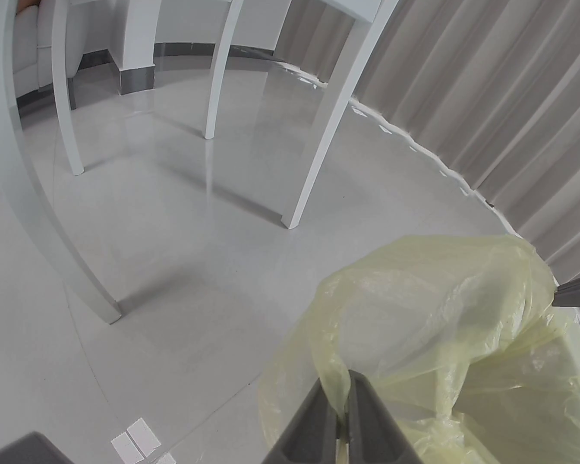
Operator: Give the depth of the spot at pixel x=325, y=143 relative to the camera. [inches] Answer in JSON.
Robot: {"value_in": 12.6}
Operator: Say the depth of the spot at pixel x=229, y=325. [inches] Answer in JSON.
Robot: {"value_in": 11.5}
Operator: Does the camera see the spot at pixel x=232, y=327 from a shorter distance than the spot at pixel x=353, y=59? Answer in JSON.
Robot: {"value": false}
